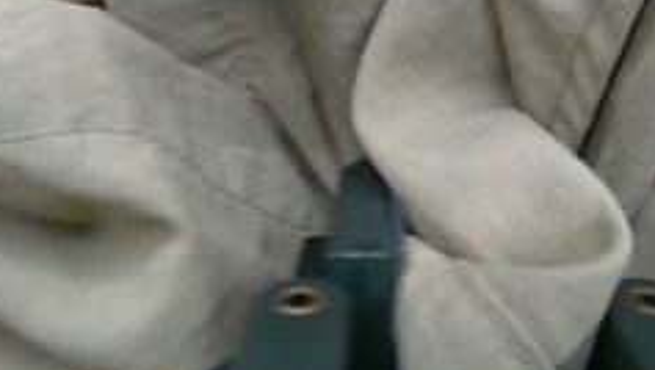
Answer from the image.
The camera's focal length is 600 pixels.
what is distance of pixel column 67, row 236 to the camera
(1) 3.4 cm (2) 5.4 cm (3) 8.8 cm
(3)
Measure the straight-line distance from pixel column 438, row 208 to pixel column 67, row 236.
(1) 9.9 cm (2) 2.7 cm (3) 5.2 cm
(3)
From pixel column 266, row 59, how far is pixel column 614, row 175?
(1) 3.1 cm (2) 1.8 cm (3) 5.5 cm (4) 1.0 cm
(3)
Can you tell if pixel column 614, row 175 is more than 4 cm away from the camera?
(1) Yes (2) No
(1)
